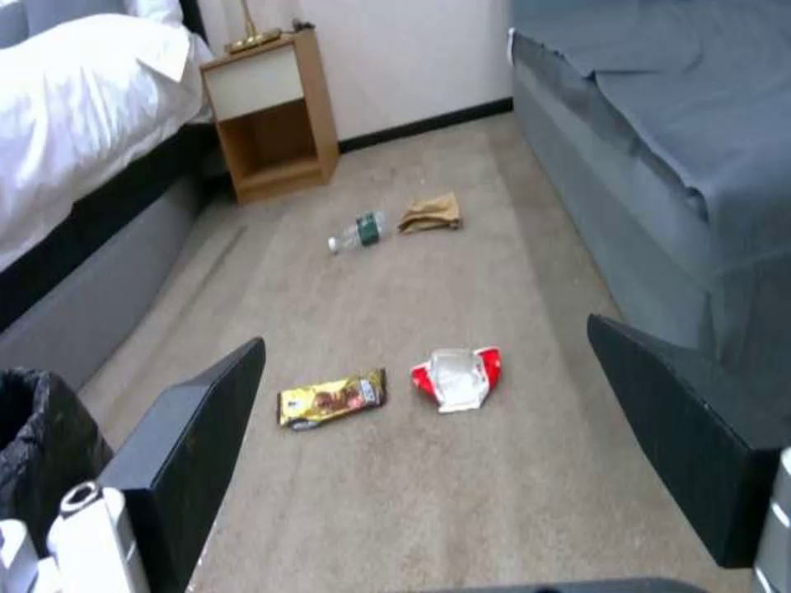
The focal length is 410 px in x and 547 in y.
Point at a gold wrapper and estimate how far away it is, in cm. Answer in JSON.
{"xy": [309, 406], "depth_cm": 75.4}
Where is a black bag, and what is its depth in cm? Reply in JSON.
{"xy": [53, 445], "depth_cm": 44.2}
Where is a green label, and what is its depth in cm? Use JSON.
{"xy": [367, 223], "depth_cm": 118.0}
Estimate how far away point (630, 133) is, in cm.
57.9
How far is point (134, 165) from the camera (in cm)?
125.6
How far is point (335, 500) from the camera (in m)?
0.617
